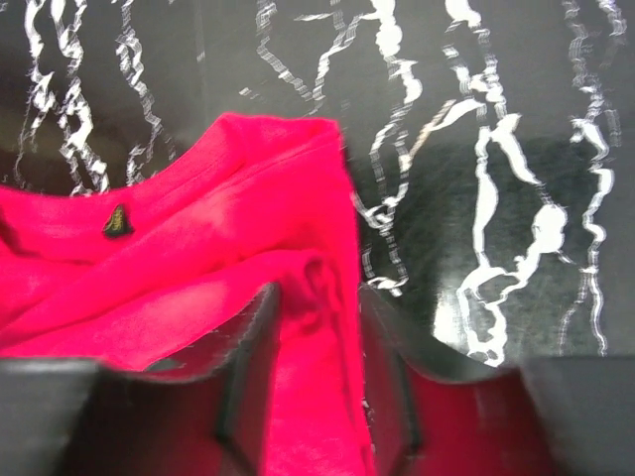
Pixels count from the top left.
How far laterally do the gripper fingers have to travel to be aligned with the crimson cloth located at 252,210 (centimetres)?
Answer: 3.0 to the left
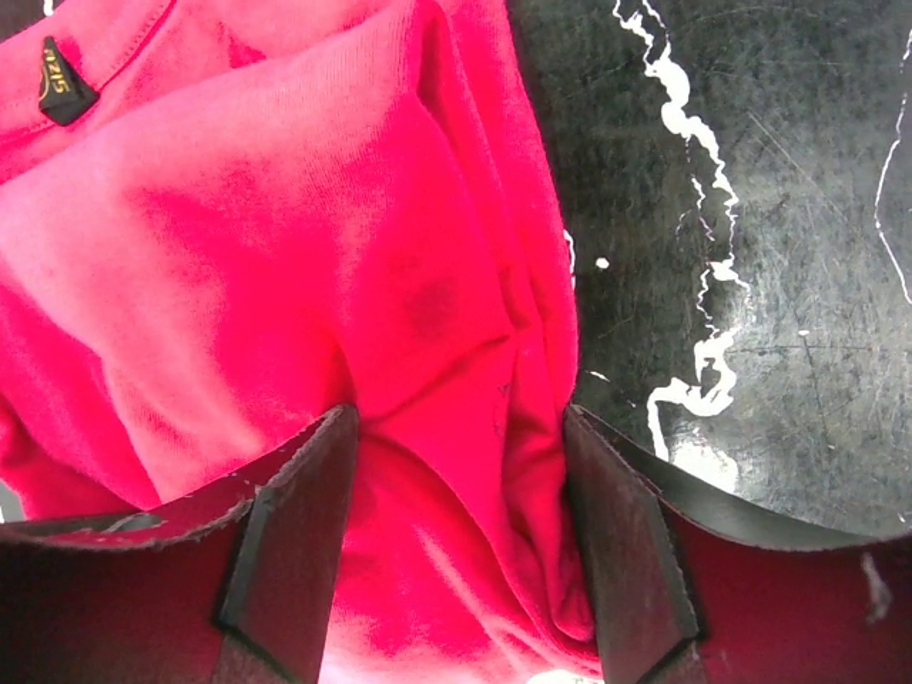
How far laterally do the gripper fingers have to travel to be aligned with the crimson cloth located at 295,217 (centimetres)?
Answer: 3.7 to the left
